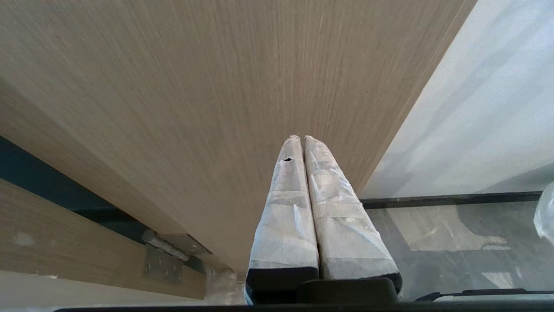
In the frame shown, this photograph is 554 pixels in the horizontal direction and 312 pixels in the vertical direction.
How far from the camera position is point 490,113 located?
1.383 feet

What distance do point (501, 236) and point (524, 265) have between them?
7.3cm

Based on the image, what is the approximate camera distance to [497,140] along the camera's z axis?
0.490m

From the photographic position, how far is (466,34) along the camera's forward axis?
0.298 metres

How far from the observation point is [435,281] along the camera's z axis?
65.8 centimetres

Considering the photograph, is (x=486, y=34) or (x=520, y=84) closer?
(x=486, y=34)

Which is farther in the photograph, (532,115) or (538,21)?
(532,115)

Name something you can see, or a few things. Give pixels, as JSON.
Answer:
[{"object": "hinge", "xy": [165, 255]}]

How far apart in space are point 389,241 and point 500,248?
0.264 meters

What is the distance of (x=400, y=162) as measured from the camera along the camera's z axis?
553mm

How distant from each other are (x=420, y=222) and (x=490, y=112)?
393mm

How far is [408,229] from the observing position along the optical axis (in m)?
0.722

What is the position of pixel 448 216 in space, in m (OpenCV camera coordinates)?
(0.446, 0.146, 0.733)

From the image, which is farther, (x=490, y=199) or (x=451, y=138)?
(x=490, y=199)

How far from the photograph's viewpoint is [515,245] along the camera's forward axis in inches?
27.18

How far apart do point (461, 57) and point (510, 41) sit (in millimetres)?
47

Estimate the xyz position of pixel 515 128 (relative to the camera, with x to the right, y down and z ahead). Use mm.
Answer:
(393, -52, 461)

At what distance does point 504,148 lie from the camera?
1.707ft
